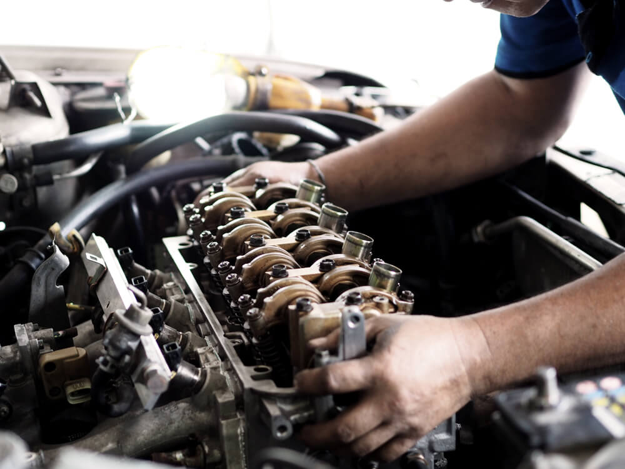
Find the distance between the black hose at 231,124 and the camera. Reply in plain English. It's 120.1 centimeters away.
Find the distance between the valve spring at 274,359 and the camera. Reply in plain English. It's 83.9 centimeters away.
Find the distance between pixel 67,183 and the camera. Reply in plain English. It's 119.9 centimeters away.
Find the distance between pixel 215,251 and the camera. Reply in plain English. It's 96.1 centimeters away.
